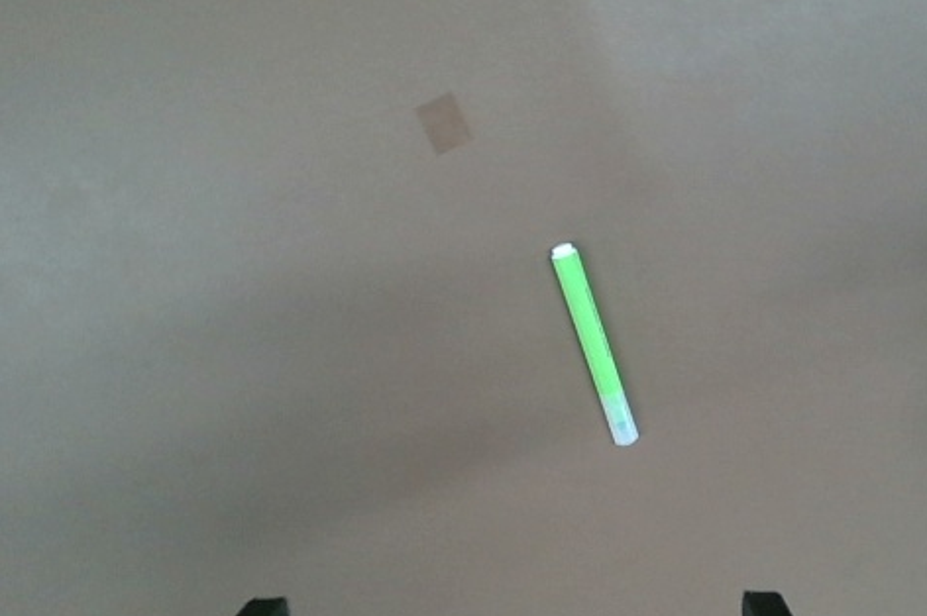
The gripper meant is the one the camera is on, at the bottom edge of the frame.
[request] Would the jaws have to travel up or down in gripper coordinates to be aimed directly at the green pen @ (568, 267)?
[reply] up
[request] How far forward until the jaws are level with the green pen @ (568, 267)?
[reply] around 11.7in
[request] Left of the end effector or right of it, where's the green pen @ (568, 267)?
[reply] right
